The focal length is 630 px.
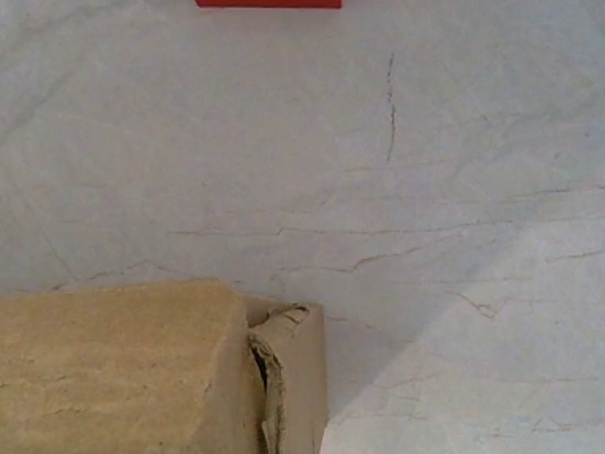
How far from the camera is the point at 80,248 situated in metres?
0.275

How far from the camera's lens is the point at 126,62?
0.921 feet

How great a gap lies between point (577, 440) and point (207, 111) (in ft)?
0.661

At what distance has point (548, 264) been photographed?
0.852 ft

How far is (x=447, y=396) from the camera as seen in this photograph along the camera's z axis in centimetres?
25.8

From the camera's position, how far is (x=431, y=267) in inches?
10.35

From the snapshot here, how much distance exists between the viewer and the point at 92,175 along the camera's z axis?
0.278 meters

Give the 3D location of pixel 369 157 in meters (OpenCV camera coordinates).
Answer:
(0.027, -0.029, 0.269)

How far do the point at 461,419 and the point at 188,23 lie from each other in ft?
0.675

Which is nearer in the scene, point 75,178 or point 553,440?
point 553,440

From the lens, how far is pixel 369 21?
0.274 meters

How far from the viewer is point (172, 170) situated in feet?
0.901

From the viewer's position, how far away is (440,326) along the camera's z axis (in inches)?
10.26

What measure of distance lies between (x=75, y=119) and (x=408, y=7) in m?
0.154

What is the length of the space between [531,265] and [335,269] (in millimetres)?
77

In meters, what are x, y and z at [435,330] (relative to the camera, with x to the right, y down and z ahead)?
(0.053, 0.043, 0.261)

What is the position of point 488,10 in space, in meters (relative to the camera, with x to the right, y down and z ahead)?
(0.075, -0.088, 0.270)

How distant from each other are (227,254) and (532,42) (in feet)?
0.496

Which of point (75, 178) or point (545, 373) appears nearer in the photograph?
point (545, 373)

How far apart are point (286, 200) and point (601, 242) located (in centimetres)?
12.4
